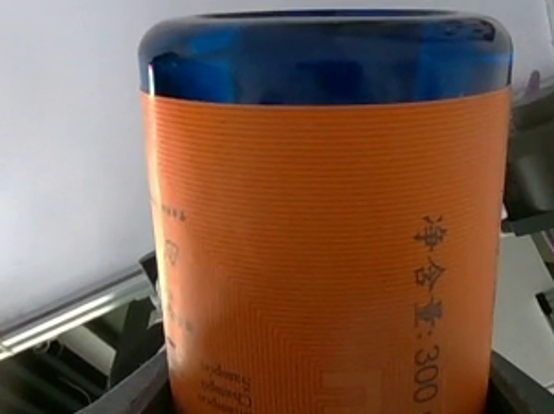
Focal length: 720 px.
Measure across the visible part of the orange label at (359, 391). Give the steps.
Actual size ≈ 4.7 cm
Opposite edges: (175, 391), (485, 391)
Size in pixels = 485 - 175 = 310 px
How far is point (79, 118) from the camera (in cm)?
75.4
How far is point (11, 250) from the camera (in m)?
0.873
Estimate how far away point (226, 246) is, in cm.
9.3
